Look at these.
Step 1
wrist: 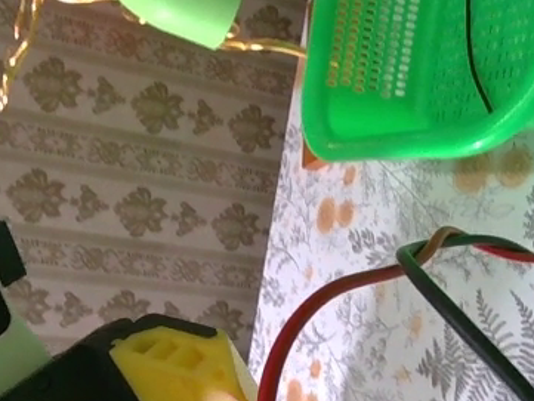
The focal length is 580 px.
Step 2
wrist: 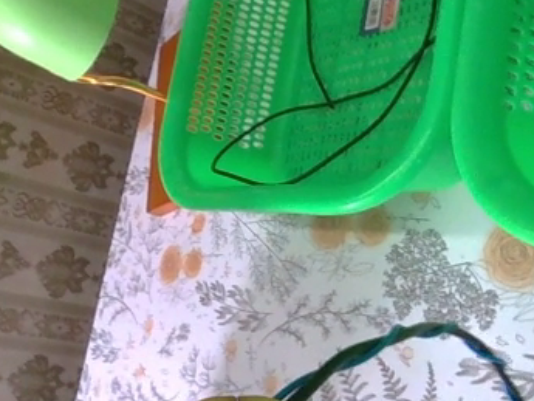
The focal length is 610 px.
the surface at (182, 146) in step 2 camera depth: 47.5 cm
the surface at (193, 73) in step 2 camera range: 48.8 cm
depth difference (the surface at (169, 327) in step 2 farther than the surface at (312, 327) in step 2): 13.9 cm
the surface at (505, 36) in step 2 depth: 28.3 cm
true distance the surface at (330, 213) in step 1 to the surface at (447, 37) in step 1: 21.5 cm
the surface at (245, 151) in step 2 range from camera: 50.5 cm
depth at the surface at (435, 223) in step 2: 38.8 cm
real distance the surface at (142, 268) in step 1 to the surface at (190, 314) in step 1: 9.5 cm
